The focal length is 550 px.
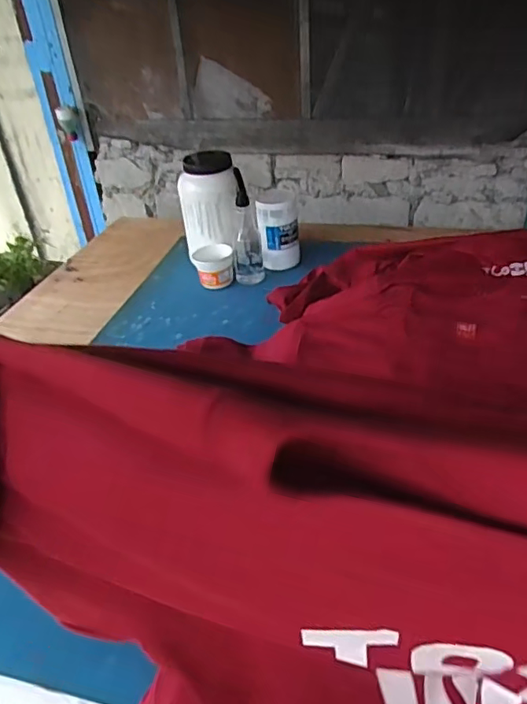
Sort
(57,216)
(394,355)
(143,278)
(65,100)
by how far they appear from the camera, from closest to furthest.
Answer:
1. (394,355)
2. (143,278)
3. (65,100)
4. (57,216)

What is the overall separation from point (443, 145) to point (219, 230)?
0.69m

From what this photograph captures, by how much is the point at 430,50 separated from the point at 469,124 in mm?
225

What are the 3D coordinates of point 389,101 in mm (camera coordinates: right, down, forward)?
(354, -700, 1554)

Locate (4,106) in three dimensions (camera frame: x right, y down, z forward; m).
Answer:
(-0.922, -0.872, 1.972)

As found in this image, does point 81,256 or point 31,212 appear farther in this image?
point 31,212

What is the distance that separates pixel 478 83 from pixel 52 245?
157.4cm

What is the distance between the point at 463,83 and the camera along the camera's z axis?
1.50 metres

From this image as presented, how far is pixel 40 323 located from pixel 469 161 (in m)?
1.20

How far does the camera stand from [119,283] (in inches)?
54.39

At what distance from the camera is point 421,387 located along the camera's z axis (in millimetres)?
724

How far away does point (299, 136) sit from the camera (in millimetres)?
1608

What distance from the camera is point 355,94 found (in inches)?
60.97

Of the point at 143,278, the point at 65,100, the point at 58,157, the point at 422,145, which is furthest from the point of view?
the point at 58,157

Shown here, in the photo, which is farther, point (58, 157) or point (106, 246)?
point (58, 157)

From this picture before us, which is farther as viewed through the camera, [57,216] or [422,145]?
[57,216]

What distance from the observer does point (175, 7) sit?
1.55 metres

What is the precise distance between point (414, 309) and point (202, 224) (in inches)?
27.41

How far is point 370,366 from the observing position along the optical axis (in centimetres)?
74.2

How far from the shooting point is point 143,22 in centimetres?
159.9

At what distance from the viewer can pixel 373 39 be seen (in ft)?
4.80

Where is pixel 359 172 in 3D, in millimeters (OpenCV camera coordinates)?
(281, -523, 1618)

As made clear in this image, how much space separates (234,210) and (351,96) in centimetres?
56.8
